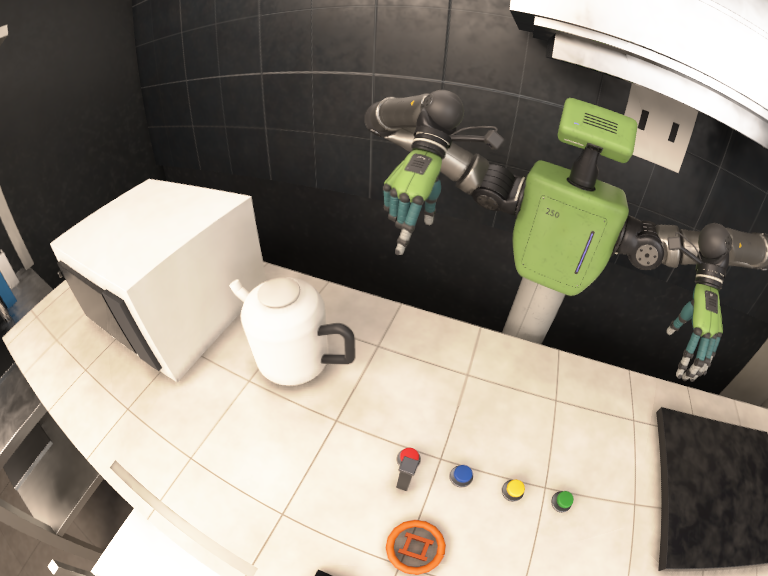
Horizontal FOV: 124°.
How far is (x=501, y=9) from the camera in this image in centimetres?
95.3

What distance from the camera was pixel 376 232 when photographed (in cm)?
186.4

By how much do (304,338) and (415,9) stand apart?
4.106 ft

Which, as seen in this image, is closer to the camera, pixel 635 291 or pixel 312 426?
pixel 312 426

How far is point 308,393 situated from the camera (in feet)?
2.683

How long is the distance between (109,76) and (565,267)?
2.633 m

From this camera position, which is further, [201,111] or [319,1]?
[201,111]

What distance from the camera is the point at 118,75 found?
1534 mm

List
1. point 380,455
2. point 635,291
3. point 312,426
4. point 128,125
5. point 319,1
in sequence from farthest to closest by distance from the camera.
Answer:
point 128,125 → point 635,291 → point 319,1 → point 312,426 → point 380,455

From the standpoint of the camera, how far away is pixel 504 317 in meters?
1.874

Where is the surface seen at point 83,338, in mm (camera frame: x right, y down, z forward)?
(-994, 167, 868)

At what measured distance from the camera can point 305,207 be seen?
1.941m

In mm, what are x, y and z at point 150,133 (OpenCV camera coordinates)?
(-1650, -1092, 1961)

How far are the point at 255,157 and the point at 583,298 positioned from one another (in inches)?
74.57

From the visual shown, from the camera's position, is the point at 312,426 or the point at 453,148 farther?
the point at 453,148

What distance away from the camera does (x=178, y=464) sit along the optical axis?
0.634 m

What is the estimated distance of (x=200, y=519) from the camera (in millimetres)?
549

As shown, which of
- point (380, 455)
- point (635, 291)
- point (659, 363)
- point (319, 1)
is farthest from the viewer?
point (659, 363)

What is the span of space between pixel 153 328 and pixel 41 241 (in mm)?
1736

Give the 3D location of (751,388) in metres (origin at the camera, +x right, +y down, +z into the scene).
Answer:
(2.437, 0.667, 1.367)

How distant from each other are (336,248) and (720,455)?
2.020 m

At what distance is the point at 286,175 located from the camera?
1778 mm

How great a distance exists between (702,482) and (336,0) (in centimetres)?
205.5
